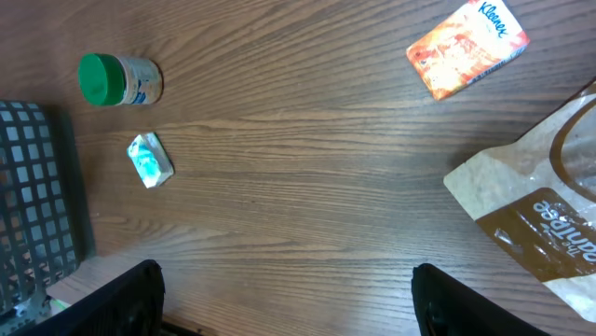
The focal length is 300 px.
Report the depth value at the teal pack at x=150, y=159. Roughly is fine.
45 cm

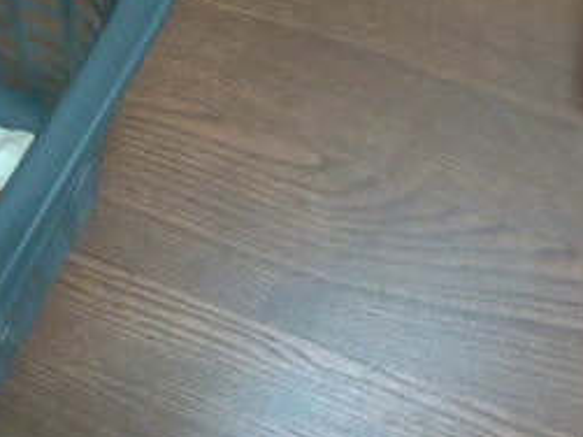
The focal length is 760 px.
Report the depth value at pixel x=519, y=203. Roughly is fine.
54 cm

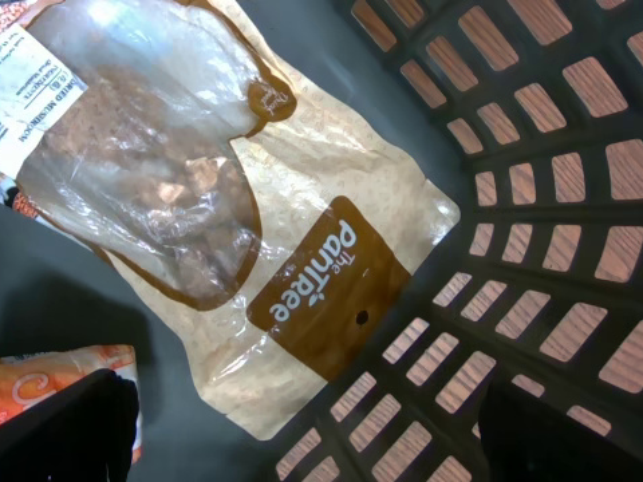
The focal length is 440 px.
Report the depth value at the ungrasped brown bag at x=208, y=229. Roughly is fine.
18 cm

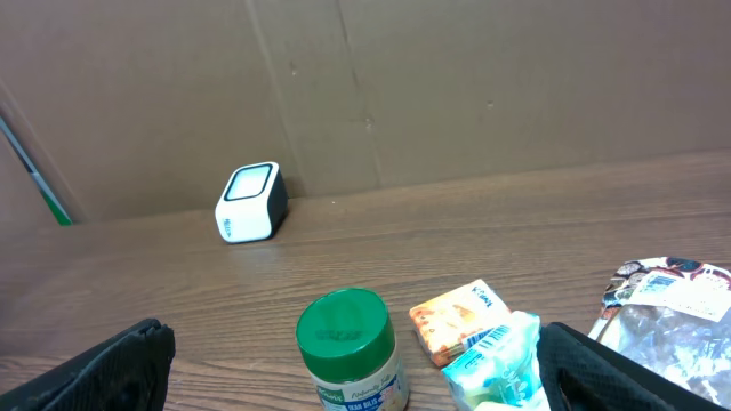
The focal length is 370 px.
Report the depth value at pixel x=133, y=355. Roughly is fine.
8 cm

